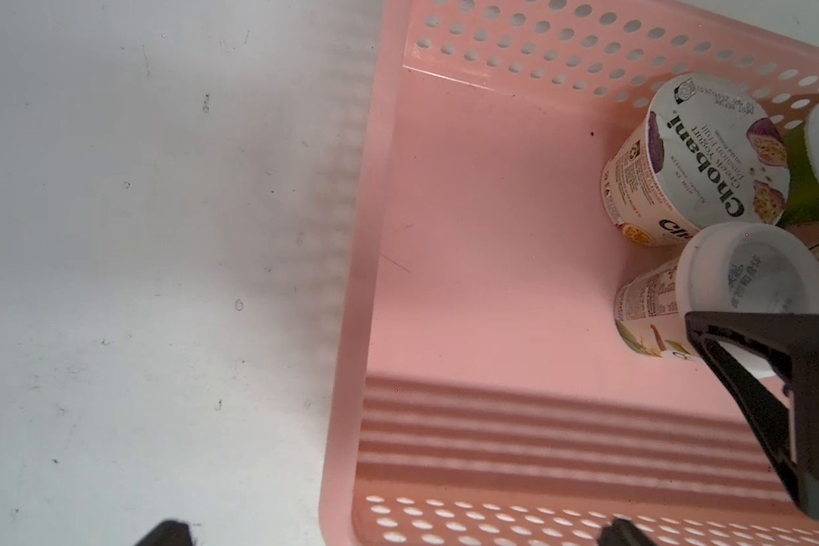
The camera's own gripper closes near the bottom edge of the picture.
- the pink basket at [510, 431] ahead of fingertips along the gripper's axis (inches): 4.9
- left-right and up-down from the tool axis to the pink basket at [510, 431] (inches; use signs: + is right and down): [2.5, 3.6]
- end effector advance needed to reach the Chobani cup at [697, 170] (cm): 17.8
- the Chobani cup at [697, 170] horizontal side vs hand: right
